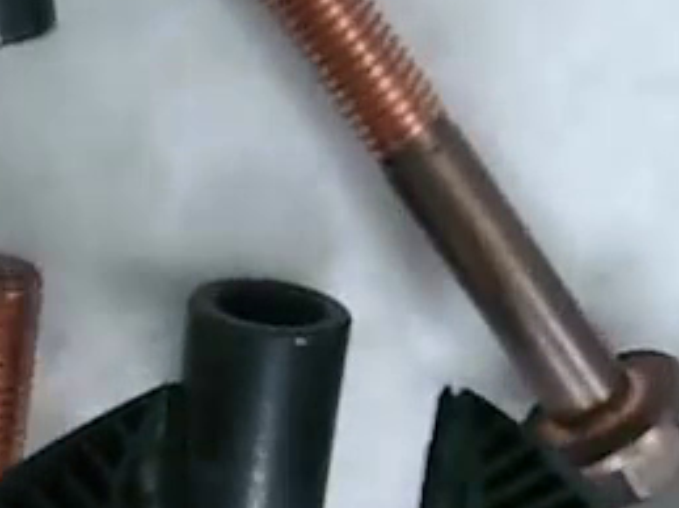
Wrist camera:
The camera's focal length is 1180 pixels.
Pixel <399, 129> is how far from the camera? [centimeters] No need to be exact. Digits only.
12

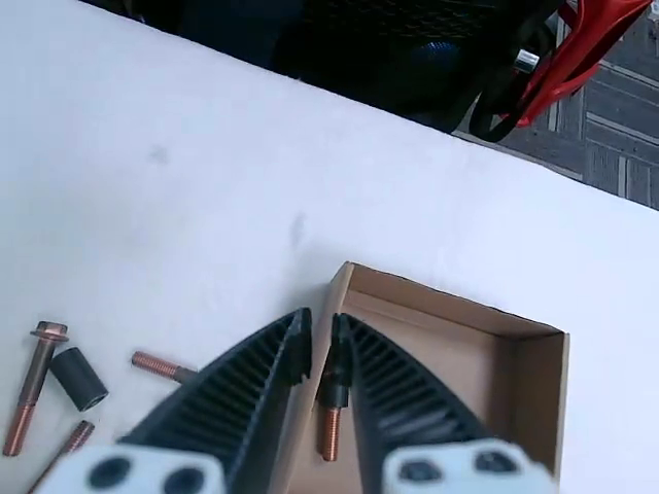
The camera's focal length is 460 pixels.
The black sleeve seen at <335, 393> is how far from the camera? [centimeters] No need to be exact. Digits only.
28

